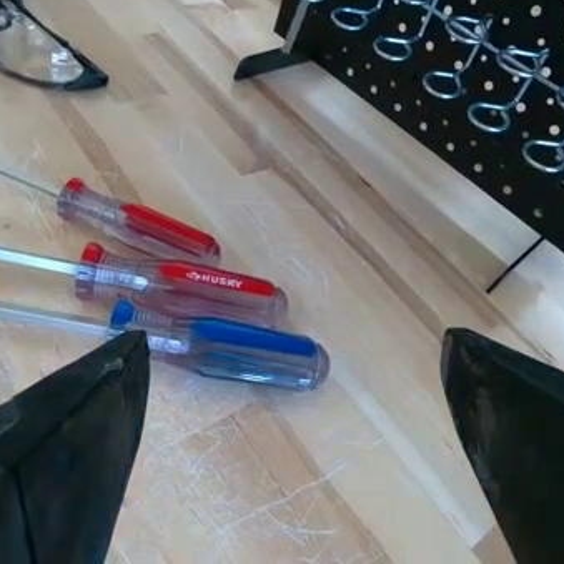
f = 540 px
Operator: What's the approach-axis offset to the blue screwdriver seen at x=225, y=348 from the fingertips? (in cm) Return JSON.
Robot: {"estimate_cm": 12.6}
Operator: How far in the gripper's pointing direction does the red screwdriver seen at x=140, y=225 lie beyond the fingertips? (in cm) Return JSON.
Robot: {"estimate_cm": 18.9}
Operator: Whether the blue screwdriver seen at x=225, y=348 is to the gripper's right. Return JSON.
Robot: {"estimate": false}
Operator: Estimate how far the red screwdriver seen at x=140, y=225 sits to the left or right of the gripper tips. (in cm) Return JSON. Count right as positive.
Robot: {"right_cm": -7.1}
